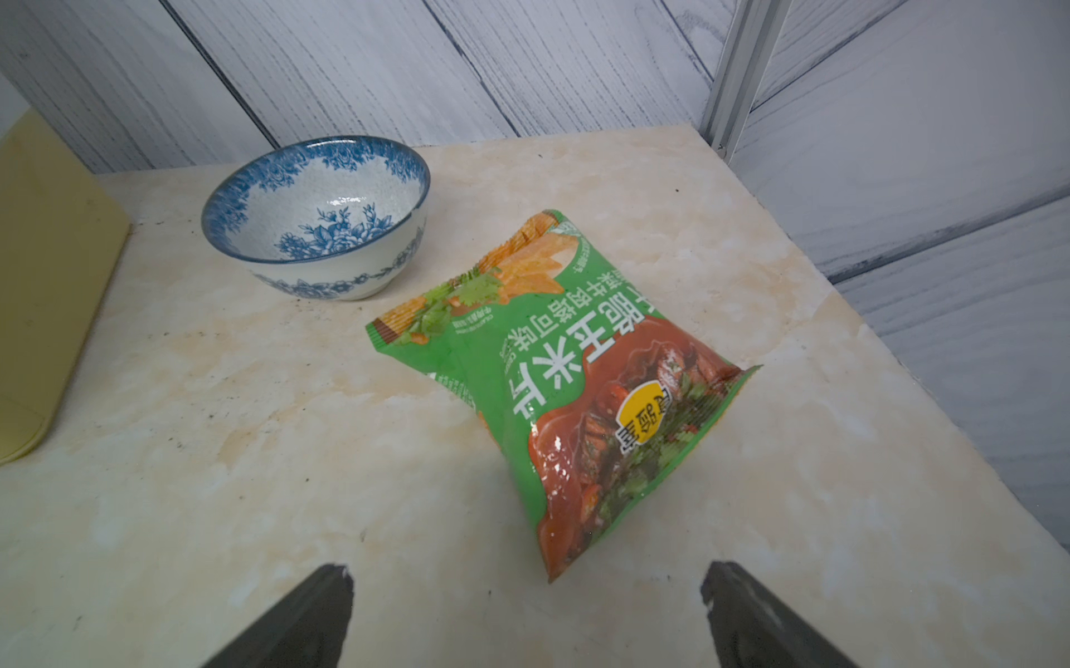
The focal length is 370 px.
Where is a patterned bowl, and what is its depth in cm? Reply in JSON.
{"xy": [317, 214], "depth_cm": 24.7}
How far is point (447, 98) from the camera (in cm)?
34.0
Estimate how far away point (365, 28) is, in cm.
29.9
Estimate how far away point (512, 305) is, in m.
0.148
